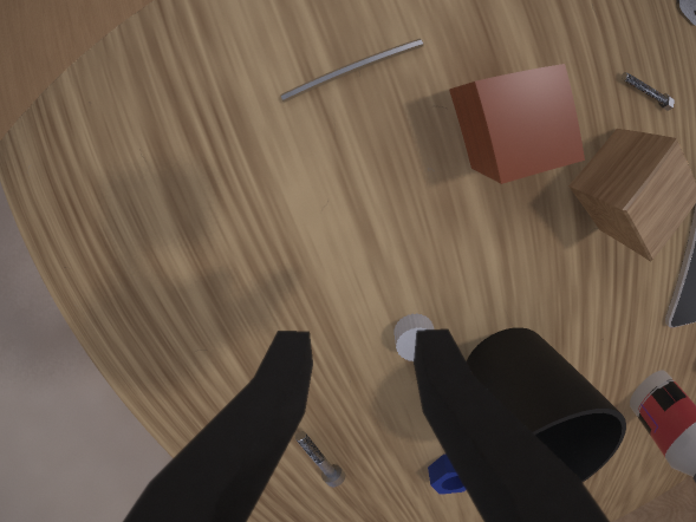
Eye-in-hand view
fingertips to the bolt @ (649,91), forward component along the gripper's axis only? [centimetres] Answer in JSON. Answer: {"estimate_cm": 9.6}
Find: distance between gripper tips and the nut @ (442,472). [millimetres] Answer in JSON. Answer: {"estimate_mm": 230}
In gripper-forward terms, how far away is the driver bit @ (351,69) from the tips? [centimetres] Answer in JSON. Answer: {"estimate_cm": 10.1}
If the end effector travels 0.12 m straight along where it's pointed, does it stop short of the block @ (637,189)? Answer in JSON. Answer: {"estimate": false}
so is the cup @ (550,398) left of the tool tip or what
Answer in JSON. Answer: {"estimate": false}
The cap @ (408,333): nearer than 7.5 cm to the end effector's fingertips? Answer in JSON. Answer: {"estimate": false}
